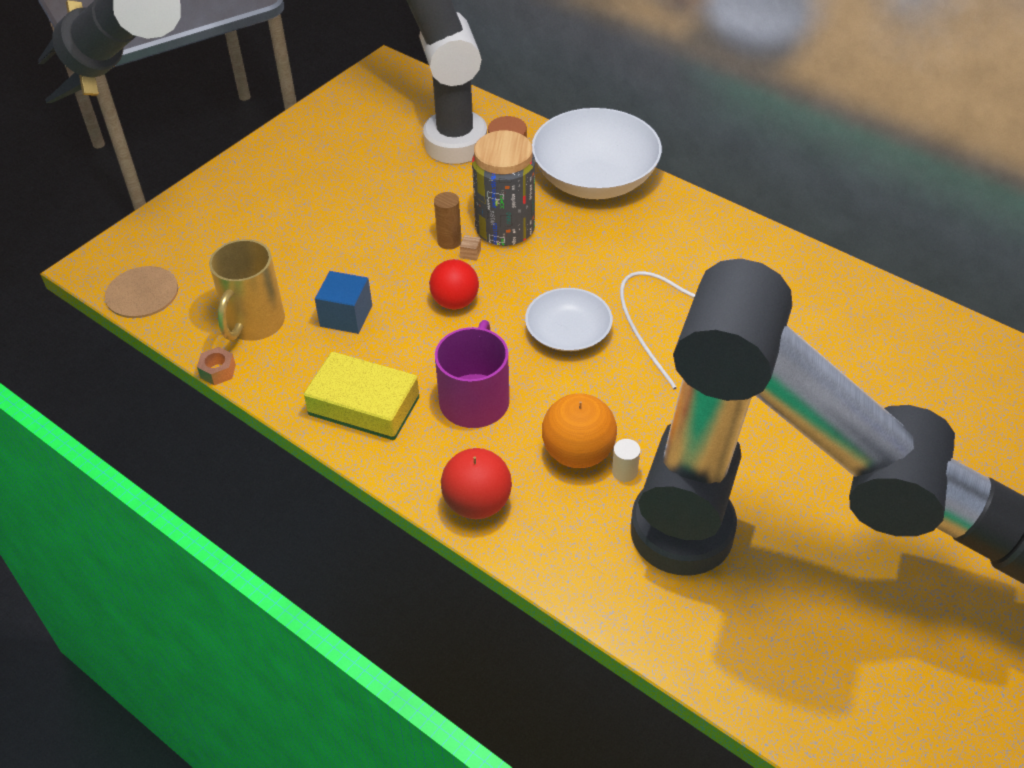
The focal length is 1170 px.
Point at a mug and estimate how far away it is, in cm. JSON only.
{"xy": [249, 297], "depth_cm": 138.4}
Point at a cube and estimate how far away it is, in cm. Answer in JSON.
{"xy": [343, 302], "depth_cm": 140.6}
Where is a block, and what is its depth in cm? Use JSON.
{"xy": [470, 248], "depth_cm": 151.2}
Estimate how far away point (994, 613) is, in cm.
117.2
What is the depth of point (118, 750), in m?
1.83
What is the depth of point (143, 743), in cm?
183.3
